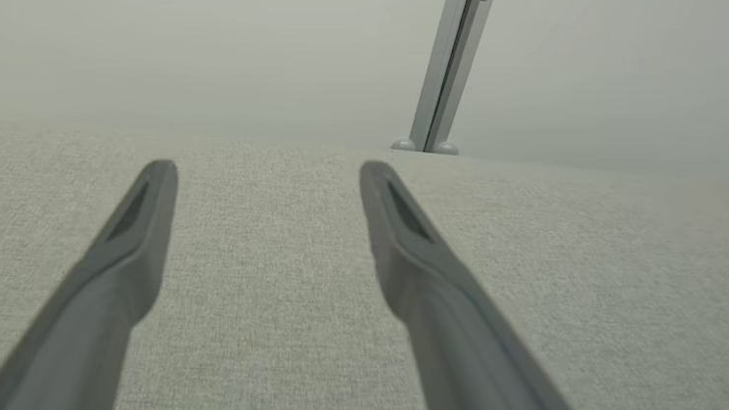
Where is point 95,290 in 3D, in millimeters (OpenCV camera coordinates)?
(-40, 13, 68)

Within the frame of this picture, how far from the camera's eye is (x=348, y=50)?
0.681 meters

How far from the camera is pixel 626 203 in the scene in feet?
1.509

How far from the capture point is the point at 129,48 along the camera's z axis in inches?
24.67

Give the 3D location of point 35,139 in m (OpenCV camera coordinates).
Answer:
(-0.285, -0.054, 0.371)

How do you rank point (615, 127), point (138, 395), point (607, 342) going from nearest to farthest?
1. point (138, 395)
2. point (607, 342)
3. point (615, 127)

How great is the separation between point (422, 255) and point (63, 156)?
1.235ft

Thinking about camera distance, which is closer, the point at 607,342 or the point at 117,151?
the point at 607,342

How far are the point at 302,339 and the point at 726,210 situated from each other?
0.444 m

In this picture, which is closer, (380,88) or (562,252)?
(562,252)

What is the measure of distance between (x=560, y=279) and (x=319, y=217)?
0.159 m

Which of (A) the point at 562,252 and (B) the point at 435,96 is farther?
(B) the point at 435,96

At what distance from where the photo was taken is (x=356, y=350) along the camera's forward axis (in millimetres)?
253

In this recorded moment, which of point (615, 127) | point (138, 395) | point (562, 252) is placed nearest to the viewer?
point (138, 395)

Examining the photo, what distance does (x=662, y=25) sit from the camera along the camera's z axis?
734mm

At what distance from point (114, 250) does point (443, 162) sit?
1.341 feet

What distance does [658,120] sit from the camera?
828 mm

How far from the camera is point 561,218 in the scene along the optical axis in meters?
0.404

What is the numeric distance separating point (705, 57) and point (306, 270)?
772 mm

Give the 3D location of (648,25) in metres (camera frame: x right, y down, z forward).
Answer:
(0.410, -0.261, 0.731)

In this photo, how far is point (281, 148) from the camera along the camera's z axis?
42.7 centimetres

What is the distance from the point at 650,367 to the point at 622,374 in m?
0.020

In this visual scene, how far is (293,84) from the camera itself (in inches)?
27.48
